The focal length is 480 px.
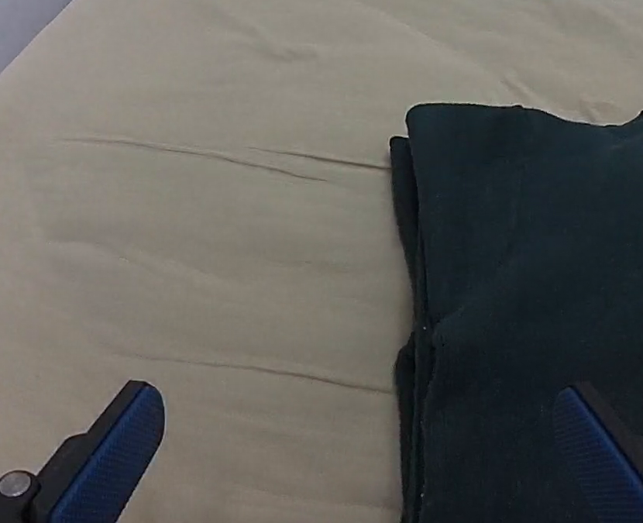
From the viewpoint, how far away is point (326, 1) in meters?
0.42

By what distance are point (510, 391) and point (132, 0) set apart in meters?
0.54

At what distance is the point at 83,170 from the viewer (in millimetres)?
280

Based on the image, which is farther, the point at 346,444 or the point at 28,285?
the point at 28,285

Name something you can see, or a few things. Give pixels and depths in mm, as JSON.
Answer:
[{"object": "bed", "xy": [214, 80], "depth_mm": 337}, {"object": "cloth", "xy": [596, 321], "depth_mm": 171}]

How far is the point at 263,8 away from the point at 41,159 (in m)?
0.26

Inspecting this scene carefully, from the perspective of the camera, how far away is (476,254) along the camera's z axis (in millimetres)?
205

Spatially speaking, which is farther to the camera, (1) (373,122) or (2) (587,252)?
(1) (373,122)

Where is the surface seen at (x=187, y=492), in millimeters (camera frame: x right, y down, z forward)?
(-55, 93, 170)

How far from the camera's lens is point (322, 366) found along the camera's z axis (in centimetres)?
20.0

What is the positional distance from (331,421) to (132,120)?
0.25 meters

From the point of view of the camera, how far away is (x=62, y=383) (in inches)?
7.67

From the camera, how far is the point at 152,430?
4.14 inches

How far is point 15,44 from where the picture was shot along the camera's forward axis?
125.3 cm

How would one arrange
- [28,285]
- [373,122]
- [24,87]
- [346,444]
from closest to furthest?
[346,444] < [28,285] < [373,122] < [24,87]

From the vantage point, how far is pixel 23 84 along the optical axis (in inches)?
14.10

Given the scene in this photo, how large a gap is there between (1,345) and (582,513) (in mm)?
275

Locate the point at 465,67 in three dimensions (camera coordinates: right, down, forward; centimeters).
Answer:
(10.9, -15.0, 33.3)
